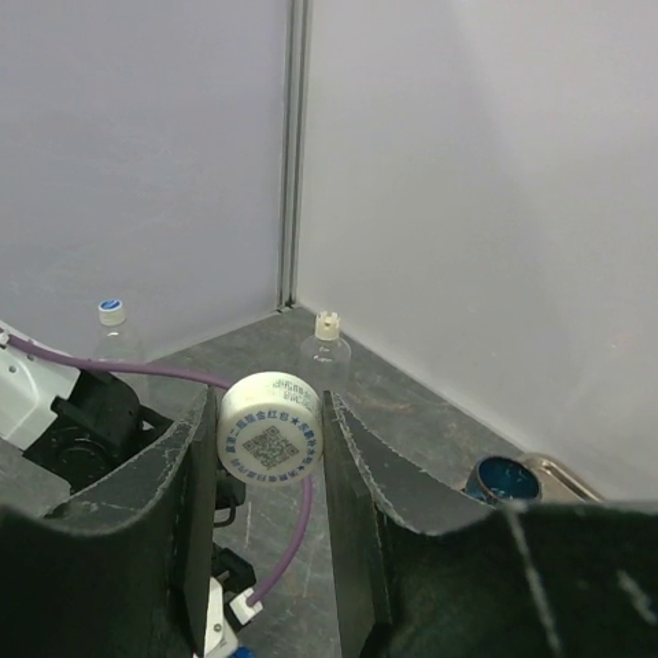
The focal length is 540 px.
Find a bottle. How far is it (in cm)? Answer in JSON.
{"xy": [326, 355], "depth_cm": 72.2}
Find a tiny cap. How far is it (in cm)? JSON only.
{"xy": [113, 314], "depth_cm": 66.5}
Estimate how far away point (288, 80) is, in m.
0.93
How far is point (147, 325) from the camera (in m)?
0.98
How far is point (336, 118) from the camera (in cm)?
90.7
